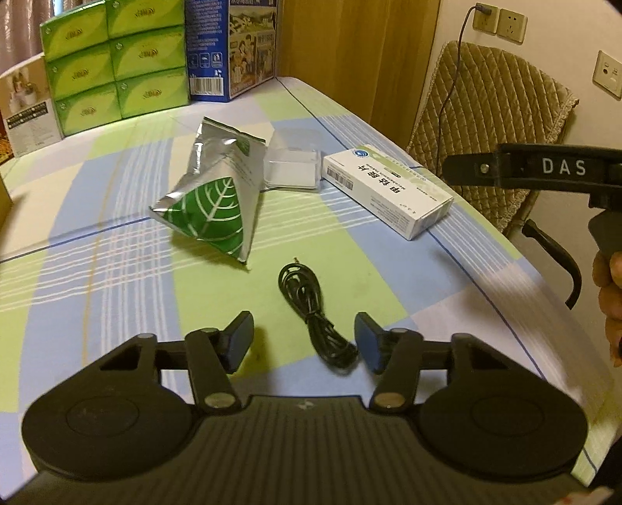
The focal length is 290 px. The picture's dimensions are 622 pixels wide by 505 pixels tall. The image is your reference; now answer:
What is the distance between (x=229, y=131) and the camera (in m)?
0.282

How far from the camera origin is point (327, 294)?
0.645 ft

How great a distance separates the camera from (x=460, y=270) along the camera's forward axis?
22.0 cm

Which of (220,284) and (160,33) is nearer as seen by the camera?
(220,284)

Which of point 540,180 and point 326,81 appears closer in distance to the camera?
point 540,180

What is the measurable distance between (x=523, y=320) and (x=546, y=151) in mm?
156

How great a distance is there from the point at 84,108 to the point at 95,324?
43.5cm

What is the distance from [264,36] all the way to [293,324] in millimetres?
584

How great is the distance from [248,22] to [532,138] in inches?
25.18

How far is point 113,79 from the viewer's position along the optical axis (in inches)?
13.77

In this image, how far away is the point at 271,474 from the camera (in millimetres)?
39

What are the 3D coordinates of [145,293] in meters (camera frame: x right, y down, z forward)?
(-0.115, 0.033, 0.183)

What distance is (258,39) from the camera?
47.2 centimetres

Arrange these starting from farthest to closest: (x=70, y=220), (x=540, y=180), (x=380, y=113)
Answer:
(x=380, y=113)
(x=70, y=220)
(x=540, y=180)

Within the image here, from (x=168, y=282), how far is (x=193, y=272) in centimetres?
2.0

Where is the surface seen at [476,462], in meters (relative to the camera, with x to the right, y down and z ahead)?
(0.032, 0.040, 0.035)

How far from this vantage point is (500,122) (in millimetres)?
535

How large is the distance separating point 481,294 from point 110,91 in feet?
1.944

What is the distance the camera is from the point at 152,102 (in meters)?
0.416

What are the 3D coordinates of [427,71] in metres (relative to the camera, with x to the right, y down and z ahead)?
(0.389, -0.563, 0.745)

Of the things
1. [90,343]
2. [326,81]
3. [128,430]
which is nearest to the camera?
[128,430]

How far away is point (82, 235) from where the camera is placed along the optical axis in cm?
21.6

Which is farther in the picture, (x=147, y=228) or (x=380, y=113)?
(x=380, y=113)
